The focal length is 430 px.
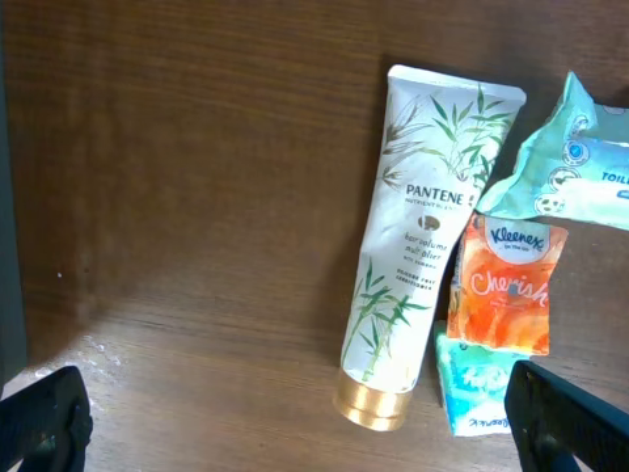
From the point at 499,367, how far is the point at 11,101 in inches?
14.31

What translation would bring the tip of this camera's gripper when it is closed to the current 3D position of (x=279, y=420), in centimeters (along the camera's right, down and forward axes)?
(-2.2, 10.6, 22.6)

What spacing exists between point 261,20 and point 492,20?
13.3cm

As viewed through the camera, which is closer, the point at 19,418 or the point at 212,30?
the point at 19,418

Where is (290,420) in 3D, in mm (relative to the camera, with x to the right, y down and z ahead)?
(-19, 139, 320)

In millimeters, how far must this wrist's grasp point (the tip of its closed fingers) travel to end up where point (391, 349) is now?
165

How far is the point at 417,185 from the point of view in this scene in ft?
0.786

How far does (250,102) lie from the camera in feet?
0.874

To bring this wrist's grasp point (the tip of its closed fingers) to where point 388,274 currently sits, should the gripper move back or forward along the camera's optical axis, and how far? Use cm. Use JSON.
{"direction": "forward", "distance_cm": 15.7}

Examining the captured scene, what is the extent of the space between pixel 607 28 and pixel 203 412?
364 mm

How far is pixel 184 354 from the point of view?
316 millimetres

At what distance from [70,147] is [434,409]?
31.5cm

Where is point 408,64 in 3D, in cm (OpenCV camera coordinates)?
(5.5, -10.1, 25.3)

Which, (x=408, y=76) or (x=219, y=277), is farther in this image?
(x=219, y=277)

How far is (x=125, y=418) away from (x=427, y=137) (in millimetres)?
311

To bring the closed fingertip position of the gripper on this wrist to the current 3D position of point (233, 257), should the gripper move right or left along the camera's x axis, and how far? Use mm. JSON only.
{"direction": "left", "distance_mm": 52}

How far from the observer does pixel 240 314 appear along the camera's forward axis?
0.994 feet

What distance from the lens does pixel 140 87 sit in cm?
27.0

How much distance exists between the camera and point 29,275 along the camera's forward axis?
312 millimetres

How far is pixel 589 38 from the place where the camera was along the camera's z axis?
0.241m

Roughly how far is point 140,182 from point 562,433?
10.81 inches

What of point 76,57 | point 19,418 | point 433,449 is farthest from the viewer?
point 433,449

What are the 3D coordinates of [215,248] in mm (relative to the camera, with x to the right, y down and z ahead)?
(-69, 9, 293)

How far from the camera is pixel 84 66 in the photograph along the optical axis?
27.0 cm

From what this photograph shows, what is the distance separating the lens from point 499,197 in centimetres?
24.3

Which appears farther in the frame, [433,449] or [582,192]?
[433,449]

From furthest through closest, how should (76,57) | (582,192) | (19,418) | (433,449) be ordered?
(433,449) → (76,57) → (582,192) → (19,418)
